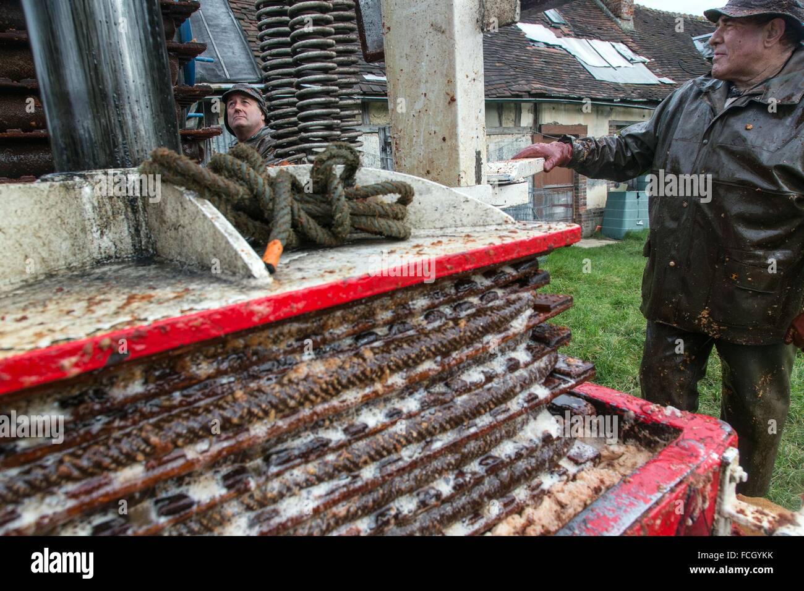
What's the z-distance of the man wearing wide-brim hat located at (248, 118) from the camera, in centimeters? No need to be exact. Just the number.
299
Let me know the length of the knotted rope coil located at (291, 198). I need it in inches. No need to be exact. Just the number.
20
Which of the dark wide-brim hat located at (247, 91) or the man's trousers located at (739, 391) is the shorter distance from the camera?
man's trousers
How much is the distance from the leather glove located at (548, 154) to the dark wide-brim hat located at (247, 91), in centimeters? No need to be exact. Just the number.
152
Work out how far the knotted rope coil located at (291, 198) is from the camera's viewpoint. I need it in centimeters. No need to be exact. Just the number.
124
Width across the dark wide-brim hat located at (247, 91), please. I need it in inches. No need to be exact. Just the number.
9
